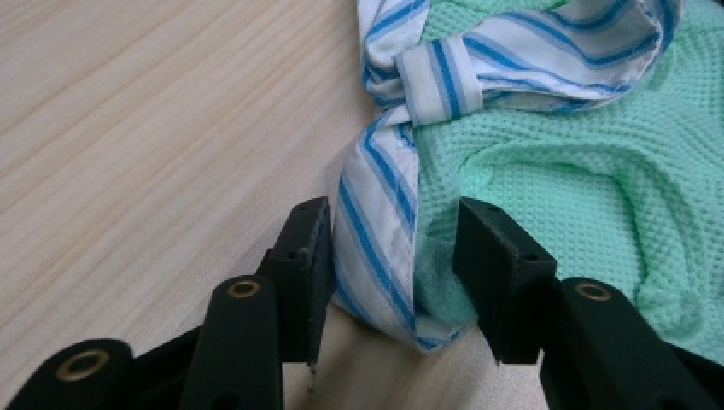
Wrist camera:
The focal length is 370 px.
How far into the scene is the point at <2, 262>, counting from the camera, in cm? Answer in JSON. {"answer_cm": 10.9}
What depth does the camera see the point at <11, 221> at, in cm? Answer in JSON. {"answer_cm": 11.4}
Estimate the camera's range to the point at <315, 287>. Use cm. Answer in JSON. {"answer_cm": 7.4}
